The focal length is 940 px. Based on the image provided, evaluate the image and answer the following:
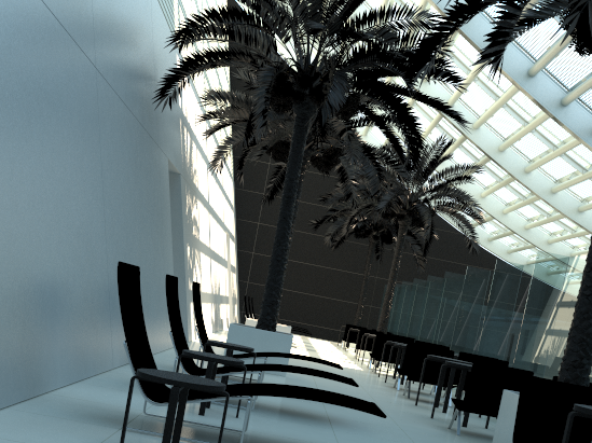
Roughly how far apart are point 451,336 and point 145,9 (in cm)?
1138

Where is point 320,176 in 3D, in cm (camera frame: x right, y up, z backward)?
(104, 179, -4010)

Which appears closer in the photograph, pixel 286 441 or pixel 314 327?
pixel 286 441

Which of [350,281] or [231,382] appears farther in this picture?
[350,281]

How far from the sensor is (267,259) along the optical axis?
39.8 metres

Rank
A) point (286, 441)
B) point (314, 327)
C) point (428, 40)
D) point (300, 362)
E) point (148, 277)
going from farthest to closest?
point (314, 327), point (300, 362), point (148, 277), point (428, 40), point (286, 441)

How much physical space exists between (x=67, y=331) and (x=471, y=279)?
13035 millimetres

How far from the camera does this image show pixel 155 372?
5.82 m

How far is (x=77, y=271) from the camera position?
915 centimetres

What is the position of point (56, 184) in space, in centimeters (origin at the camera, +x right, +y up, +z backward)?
(-210, 30, -861)

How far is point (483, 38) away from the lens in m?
21.5

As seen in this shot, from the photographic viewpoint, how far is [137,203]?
43.5 feet

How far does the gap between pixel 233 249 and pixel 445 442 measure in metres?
27.9

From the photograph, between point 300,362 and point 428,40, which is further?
point 300,362

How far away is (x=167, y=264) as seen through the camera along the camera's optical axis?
16.2m

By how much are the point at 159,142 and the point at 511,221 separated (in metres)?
20.0

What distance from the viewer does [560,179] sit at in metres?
27.3

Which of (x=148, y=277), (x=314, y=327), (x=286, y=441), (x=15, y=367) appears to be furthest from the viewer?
(x=314, y=327)

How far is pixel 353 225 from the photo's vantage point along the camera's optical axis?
124ft

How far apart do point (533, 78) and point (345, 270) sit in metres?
19.3

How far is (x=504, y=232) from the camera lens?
36511 mm

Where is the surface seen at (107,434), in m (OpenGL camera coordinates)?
(-1.27, -1.41, -6.19)

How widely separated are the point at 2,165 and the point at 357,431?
161 inches
